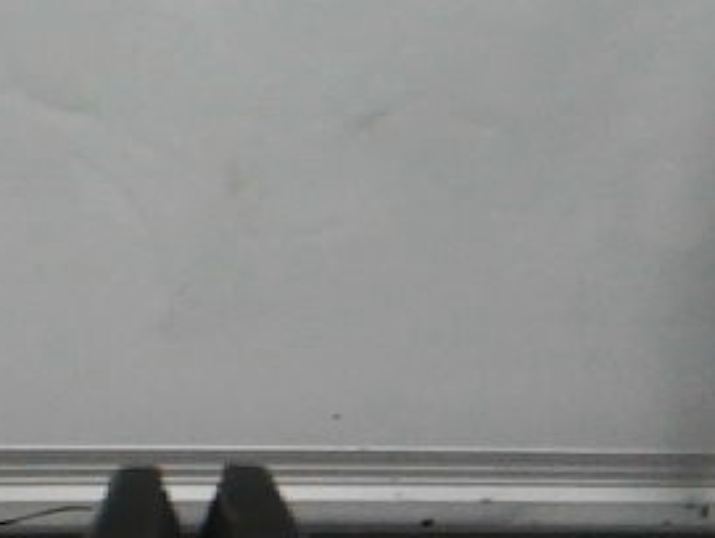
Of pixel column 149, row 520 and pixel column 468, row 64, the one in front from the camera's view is pixel column 149, row 520.
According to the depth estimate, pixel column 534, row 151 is 25.4 centimetres from the camera.
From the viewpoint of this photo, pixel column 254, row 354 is 26.4 centimetres away.
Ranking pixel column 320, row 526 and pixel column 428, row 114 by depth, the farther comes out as pixel column 320, row 526.
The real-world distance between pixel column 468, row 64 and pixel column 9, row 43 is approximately 8.4 centimetres.
